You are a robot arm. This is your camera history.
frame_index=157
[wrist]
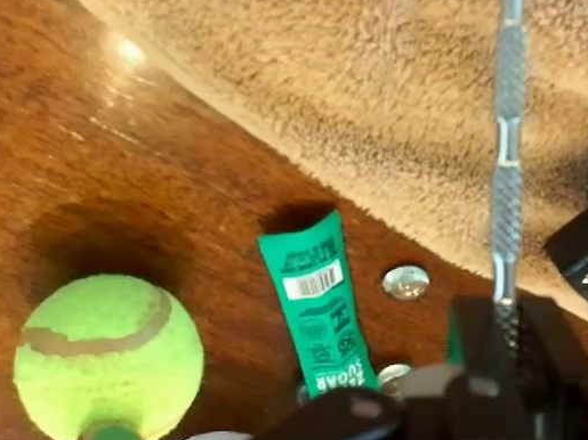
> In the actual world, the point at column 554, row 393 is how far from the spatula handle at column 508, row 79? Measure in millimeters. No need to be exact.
60 millimeters or so.
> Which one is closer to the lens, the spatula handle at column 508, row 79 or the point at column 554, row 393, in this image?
It looks like the point at column 554, row 393 is nearer.
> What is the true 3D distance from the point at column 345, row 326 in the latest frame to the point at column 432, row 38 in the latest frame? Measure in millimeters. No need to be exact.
128 millimeters
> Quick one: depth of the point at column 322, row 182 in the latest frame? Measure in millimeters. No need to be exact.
Estimated at 302 millimeters.
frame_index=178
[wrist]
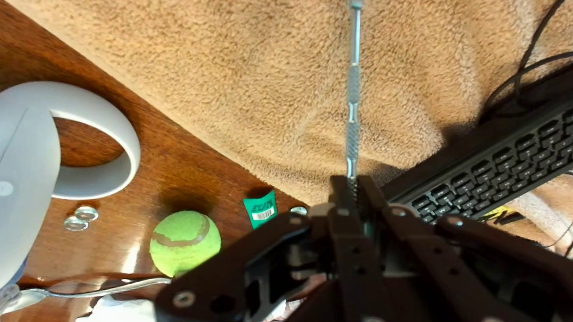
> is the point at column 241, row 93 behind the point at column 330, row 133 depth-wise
no
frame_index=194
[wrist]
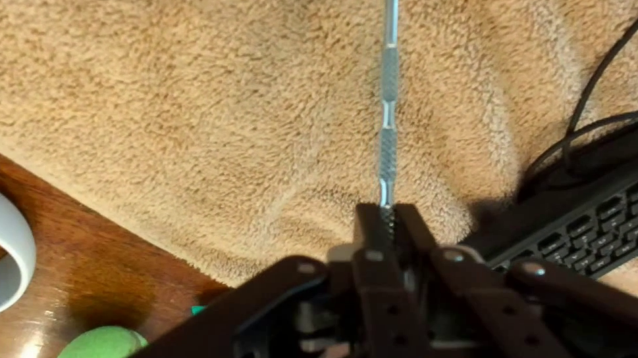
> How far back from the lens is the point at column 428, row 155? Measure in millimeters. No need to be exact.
Somewhere near 266 millimeters.
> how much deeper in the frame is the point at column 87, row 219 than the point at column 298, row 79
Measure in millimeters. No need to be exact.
It's 35 millimeters farther away.
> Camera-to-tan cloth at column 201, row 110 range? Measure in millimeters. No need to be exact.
213 millimeters.
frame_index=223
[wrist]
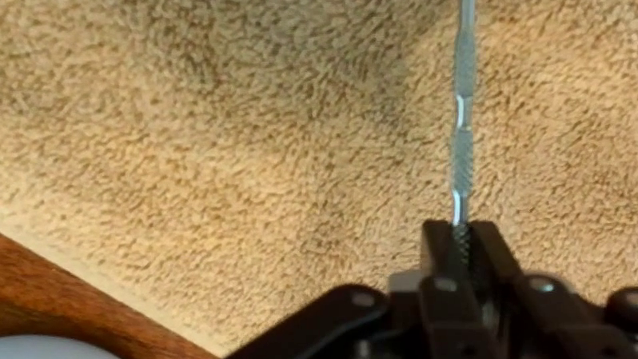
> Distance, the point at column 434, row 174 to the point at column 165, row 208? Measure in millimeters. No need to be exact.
roughly 92 millimeters
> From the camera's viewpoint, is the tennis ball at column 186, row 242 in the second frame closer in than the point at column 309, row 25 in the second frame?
no
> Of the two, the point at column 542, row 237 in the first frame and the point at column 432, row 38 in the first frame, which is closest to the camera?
That would be the point at column 432, row 38 in the first frame.
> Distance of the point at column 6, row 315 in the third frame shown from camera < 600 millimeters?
yes
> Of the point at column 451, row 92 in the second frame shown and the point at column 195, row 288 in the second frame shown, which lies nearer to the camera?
The point at column 195, row 288 in the second frame shown.
